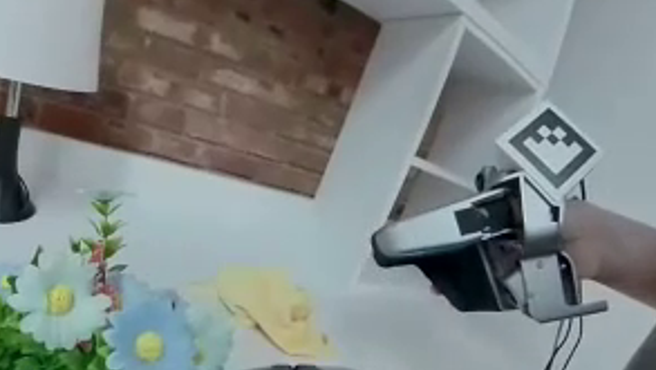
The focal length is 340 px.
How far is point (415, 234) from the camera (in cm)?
25.2
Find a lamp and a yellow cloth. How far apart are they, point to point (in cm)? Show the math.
Lamp: pixel (27, 14), depth ~ 27.6 cm
Yellow cloth: pixel (267, 301), depth ~ 38.6 cm
Difference in the image plane ~ 40.1 cm
Depth difference = 38.6 - 27.6 = 11.0 cm
Distance = sqrt(difference in the image plane**2 + depth difference**2) = sqrt(40.1**2 + 11.0**2) = 41.6 cm
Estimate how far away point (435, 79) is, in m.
0.51
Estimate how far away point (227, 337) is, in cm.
14.2
